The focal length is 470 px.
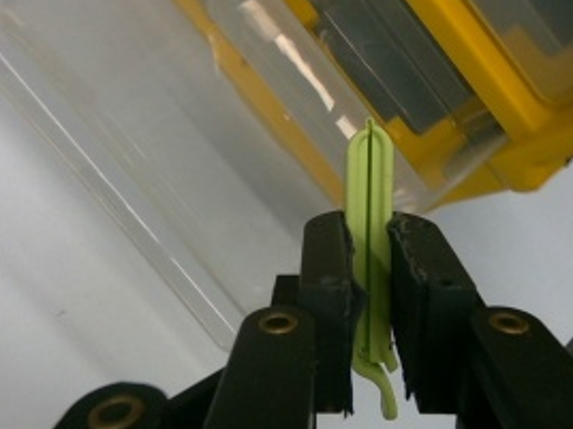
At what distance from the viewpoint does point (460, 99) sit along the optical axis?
8.89 inches

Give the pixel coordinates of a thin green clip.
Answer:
(368, 193)

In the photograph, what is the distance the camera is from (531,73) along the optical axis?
0.426 ft

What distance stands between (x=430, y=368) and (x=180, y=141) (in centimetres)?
28.3

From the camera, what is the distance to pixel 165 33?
33.6cm

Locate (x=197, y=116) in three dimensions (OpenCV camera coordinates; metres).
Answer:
(-0.061, -0.069, 0.334)

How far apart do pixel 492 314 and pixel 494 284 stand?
0.31 m

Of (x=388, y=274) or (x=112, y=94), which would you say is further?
(x=112, y=94)

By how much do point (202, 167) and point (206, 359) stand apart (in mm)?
132

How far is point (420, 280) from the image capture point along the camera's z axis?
0.08 meters

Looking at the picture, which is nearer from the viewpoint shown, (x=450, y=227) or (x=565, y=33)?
(x=565, y=33)

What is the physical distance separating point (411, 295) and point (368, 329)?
0.02 meters

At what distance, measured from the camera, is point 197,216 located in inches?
12.88

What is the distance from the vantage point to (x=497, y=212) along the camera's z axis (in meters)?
0.36

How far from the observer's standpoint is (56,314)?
309 mm

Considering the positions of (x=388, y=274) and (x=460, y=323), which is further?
(x=388, y=274)

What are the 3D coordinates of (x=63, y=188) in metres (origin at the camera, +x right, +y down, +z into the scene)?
(-0.145, -0.017, 0.317)

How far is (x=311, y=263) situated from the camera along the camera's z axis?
8.3cm
